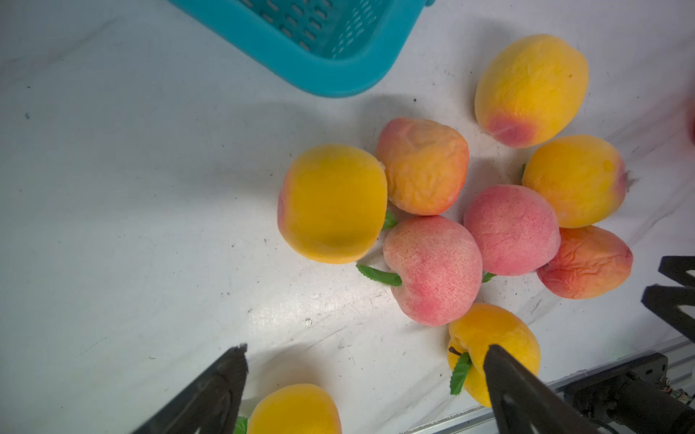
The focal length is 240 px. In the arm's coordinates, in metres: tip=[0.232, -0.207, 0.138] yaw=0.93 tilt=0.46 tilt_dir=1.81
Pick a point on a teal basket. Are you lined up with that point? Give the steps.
Teal basket: pixel (298, 50)
Where the gripper would land: (315, 262)
Offset right in the picture: about -0.018 m
Offset up in the picture: about 0.111 m
Picture right, in the arm's axes = (cos(yaw), sin(yaw)) = (cos(0.93), sin(0.93)) = (0.598, 0.802)
Picture up, in the arm's axes = (-sin(yaw), cos(yaw)) = (-0.802, 0.598)
Move = offset right * picture right + offset up * picture up = -0.018 * (0.598, 0.802) + 0.111 * (-0.802, 0.598) = (-0.100, 0.052) m
Target = tip + move = (0.232, -0.207) + (-0.100, 0.052) = (0.132, -0.155) m
Distance to move = sqrt((-0.100)^2 + 0.052^2) = 0.113 m
Lined up (within 0.02 m)? 0.113 >= 0.02, so no
